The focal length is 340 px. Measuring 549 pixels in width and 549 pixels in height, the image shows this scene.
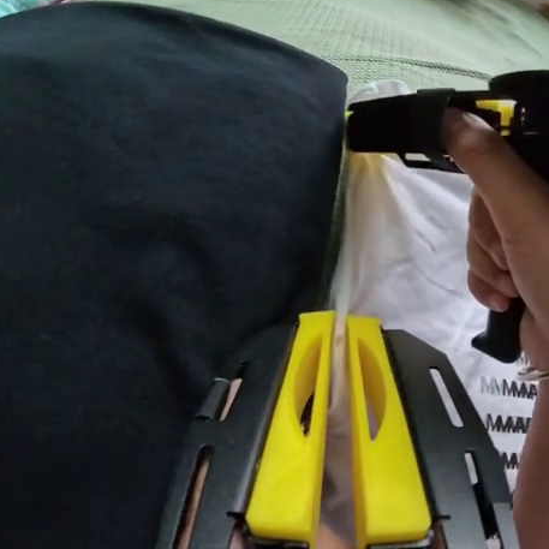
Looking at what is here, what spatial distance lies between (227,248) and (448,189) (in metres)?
0.27

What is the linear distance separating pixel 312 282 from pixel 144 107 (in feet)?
0.53

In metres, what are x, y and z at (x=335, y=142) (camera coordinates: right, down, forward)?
(0.045, -0.106, 0.258)

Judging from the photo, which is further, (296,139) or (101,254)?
(296,139)

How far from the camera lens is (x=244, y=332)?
18.7 centimetres

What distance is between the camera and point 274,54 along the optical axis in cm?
25.4

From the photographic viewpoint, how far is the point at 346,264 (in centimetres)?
27.4

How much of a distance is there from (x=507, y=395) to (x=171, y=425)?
0.955ft

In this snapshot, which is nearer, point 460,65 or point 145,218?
point 145,218

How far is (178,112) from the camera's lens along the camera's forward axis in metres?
0.21

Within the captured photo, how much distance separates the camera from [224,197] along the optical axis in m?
0.20

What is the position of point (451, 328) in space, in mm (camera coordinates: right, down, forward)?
(158, 45, 271)

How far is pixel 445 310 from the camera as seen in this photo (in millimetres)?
279

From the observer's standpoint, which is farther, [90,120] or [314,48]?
[314,48]

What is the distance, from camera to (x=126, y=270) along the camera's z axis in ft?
0.56

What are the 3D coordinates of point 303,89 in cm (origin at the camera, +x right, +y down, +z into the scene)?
(1.7, -14.9, 25.5)

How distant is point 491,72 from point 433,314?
59.0 cm

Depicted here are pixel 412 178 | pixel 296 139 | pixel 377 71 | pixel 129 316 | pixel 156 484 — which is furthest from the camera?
pixel 377 71

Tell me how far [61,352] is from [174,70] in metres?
0.20

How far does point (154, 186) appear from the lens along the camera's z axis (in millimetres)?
190

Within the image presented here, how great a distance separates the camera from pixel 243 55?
243 millimetres

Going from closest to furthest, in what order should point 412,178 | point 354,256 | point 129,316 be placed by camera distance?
point 129,316 < point 354,256 < point 412,178

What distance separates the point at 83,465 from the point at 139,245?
0.367ft
